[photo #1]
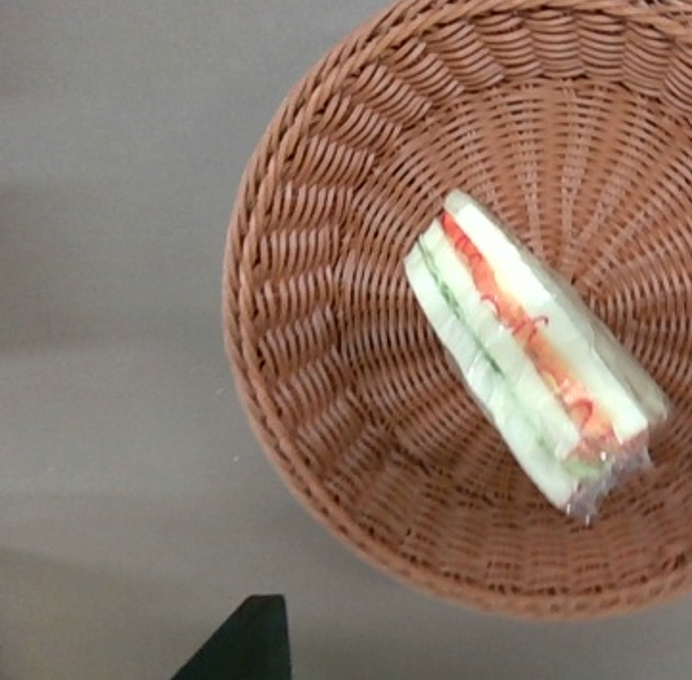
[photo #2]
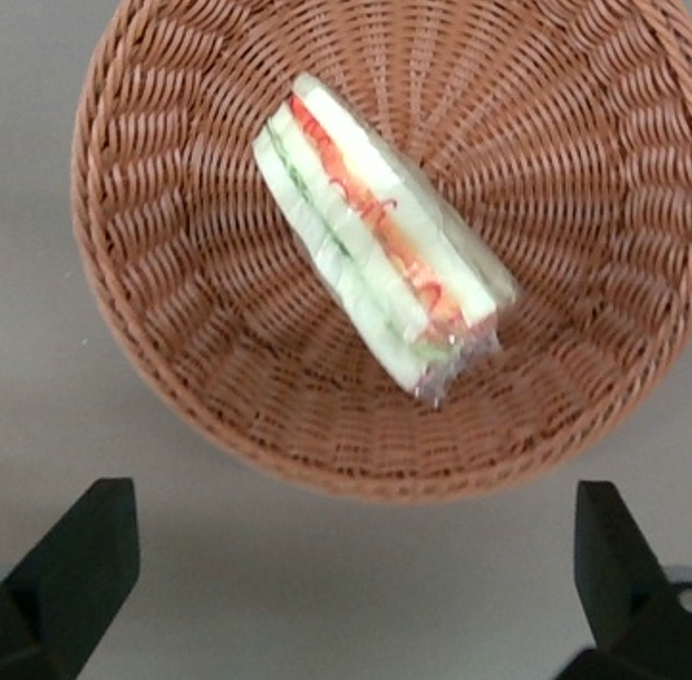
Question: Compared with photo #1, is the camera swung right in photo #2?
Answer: yes

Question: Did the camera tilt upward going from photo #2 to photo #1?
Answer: yes

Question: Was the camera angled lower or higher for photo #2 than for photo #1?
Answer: lower

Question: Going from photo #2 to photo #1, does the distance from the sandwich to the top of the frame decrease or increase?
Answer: increase

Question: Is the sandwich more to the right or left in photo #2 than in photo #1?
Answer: left

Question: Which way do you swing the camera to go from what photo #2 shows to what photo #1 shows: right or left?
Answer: left

